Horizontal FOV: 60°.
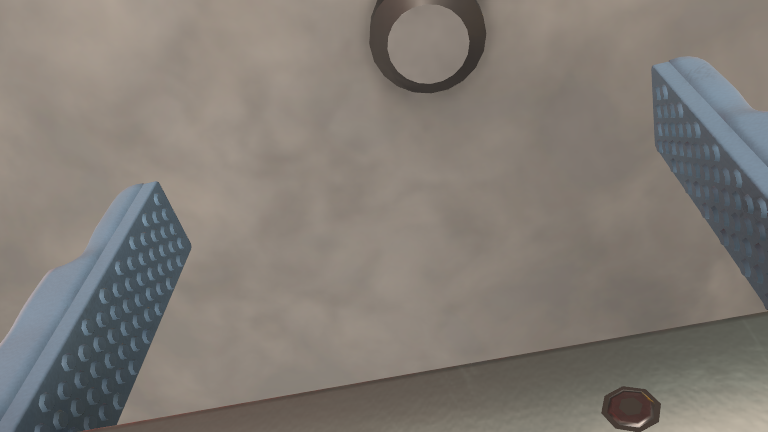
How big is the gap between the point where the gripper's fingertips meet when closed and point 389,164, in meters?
0.103

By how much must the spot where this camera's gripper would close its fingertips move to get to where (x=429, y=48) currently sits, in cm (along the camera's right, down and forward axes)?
(1.1, -4.1, 6.1)

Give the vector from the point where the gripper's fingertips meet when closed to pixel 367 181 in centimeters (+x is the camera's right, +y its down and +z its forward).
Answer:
(-1.0, -0.1, 10.7)

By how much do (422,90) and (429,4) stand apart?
3.0 cm

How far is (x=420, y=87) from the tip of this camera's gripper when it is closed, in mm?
78

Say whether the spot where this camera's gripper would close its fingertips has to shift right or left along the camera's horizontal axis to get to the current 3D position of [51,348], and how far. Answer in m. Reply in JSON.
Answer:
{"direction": "left", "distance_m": 0.059}

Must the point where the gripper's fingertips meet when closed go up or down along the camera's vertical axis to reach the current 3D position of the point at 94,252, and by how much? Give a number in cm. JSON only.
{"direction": "down", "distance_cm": 1.9}

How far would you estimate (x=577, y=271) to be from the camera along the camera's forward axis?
28.3cm

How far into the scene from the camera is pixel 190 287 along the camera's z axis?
290 millimetres

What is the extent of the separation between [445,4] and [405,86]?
3.1 centimetres

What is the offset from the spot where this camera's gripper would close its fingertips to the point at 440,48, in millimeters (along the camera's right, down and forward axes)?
(14, -41, 61)

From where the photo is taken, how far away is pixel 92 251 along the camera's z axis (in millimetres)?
133

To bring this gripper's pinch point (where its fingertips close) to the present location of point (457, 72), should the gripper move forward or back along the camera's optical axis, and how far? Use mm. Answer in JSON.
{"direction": "forward", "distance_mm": 66}

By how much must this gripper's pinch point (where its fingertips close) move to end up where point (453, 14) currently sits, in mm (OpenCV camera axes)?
(18, -50, 55)

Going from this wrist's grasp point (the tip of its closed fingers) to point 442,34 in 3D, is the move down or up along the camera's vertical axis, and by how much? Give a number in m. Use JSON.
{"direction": "up", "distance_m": 0.045}

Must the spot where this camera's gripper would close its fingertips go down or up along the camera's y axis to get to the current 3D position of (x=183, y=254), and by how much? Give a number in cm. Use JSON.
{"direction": "down", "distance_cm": 2.1}

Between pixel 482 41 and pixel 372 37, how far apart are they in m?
0.036

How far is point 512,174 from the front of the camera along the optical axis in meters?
0.257

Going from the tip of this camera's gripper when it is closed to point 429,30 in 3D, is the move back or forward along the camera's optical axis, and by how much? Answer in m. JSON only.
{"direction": "forward", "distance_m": 0.058}

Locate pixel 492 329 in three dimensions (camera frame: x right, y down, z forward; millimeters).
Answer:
(49, 51, 302)
